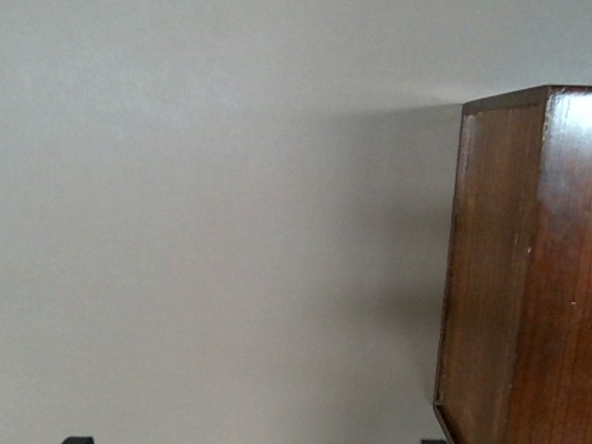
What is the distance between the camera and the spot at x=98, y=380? About 63.6 cm.
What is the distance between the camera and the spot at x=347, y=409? About 63.5 cm.
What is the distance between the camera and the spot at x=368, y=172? About 59.5 cm.
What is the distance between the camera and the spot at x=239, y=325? About 62.3 cm.
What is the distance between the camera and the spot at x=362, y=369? About 62.7 cm.
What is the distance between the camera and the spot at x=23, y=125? About 59.6 cm.
